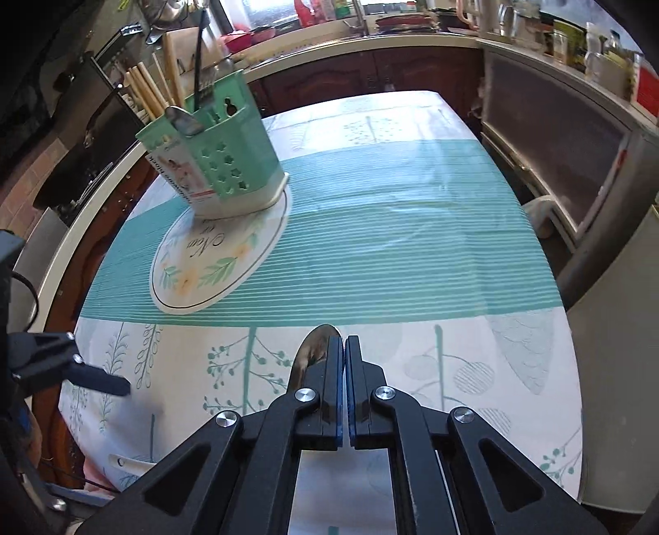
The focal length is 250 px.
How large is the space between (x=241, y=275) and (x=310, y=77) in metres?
0.938

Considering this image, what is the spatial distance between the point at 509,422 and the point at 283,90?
1.139 m

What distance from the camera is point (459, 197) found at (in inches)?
9.01

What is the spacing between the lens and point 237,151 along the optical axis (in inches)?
8.64

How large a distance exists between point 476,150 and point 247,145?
0.287 metres

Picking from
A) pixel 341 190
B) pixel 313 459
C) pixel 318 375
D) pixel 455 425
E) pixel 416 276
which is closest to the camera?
pixel 455 425

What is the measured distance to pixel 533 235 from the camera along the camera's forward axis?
18.5 centimetres

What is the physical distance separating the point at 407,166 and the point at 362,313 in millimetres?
193

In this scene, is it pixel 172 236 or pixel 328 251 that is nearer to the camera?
pixel 328 251

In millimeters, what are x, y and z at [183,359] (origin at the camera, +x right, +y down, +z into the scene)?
(-145, 74, 199)

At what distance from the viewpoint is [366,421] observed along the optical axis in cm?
7.2

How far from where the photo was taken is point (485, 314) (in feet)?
0.527

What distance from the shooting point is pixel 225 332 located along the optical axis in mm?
204

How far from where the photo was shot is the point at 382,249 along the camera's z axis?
213 millimetres

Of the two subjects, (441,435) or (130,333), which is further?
(130,333)

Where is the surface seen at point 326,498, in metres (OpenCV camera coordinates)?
(-0.007, 0.139, 0.118)

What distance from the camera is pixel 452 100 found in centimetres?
79.5
